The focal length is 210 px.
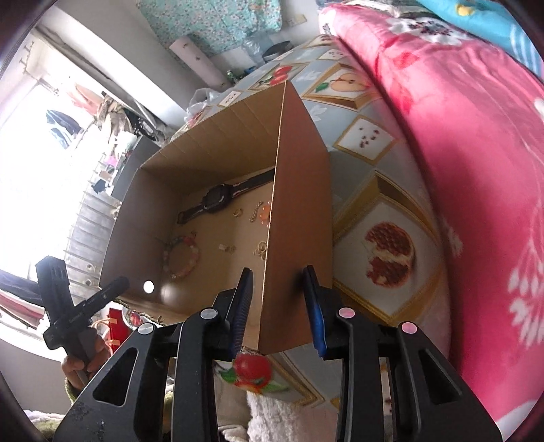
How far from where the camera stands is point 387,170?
204mm

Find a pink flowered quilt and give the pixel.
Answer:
(459,170)

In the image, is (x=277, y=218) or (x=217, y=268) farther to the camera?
(x=217, y=268)

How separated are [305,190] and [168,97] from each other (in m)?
1.957

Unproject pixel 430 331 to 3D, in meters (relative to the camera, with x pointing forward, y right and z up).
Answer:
(0.132, 0.136, -0.098)

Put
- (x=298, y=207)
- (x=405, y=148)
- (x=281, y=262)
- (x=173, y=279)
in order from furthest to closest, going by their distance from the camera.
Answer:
(x=173, y=279) > (x=405, y=148) > (x=298, y=207) > (x=281, y=262)

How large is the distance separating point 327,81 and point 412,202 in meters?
0.273

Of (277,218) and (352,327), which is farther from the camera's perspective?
(277,218)

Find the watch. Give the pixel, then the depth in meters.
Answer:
[217,200], 0.292 meters

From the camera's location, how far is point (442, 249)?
17.3 centimetres

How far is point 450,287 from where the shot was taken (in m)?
0.163

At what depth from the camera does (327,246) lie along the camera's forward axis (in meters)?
0.187

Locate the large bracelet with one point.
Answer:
(180, 254)

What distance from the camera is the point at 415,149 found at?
225mm

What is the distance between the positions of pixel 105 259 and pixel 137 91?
1908 millimetres

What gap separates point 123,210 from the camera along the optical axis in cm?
26.5

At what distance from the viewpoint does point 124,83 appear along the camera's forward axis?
1.148 m

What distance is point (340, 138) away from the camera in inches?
9.76

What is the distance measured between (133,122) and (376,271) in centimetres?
228.6

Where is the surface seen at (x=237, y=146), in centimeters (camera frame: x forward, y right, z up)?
(26.3, -5.5, 10.1)
